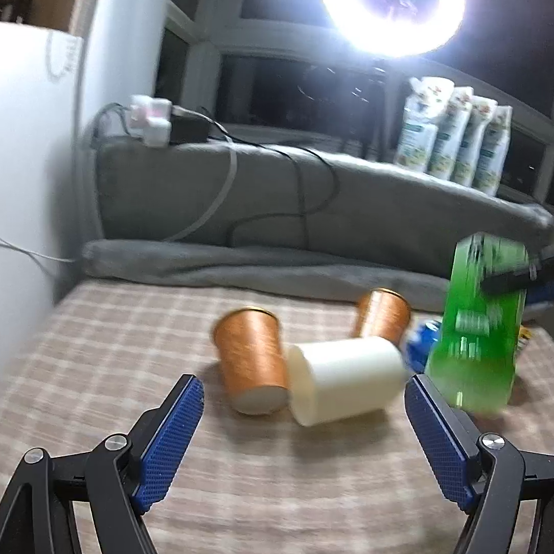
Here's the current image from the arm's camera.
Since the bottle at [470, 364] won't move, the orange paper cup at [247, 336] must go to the right in the image to meet it.
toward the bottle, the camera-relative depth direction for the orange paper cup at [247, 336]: closer
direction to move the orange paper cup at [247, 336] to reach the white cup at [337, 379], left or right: right
